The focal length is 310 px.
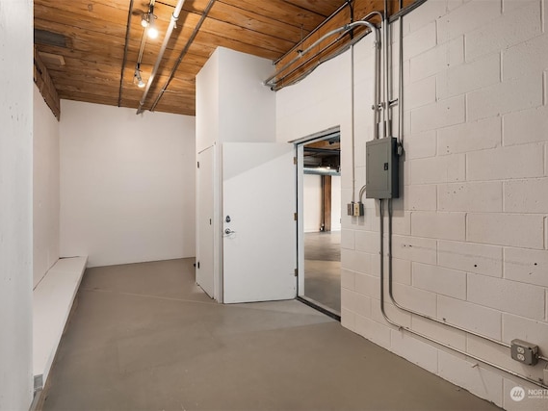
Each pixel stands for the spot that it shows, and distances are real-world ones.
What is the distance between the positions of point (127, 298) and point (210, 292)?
1008 mm

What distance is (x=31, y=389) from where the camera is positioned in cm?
168

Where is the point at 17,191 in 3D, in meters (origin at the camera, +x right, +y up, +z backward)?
(-1.20, 0.07, -1.44)

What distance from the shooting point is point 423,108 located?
86.6 inches

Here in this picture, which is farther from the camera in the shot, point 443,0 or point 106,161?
point 106,161

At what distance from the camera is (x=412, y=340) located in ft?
7.50

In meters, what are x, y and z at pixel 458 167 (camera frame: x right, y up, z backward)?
(1.20, 0.24, -1.99)

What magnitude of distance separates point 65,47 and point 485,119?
172 inches

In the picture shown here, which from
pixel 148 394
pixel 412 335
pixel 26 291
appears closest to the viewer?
pixel 26 291

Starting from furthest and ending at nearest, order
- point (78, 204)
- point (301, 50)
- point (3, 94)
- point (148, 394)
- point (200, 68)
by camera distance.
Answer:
point (78, 204) > point (200, 68) > point (301, 50) > point (148, 394) > point (3, 94)

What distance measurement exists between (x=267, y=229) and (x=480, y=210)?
88.6 inches

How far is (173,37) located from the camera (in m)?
3.40

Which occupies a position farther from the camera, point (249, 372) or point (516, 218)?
point (249, 372)

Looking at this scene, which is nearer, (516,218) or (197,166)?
(516,218)

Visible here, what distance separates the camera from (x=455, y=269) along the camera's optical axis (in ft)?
6.63

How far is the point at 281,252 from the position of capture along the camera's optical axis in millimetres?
3707

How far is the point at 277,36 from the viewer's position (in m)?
3.43

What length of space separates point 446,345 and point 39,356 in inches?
106

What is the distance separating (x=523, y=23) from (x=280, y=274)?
119 inches

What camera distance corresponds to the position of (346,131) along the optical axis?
286 centimetres

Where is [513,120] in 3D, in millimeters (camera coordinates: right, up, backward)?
(1346, 476, -1728)

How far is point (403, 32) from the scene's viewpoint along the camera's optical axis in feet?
7.64

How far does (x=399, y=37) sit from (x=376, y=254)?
1.71 m
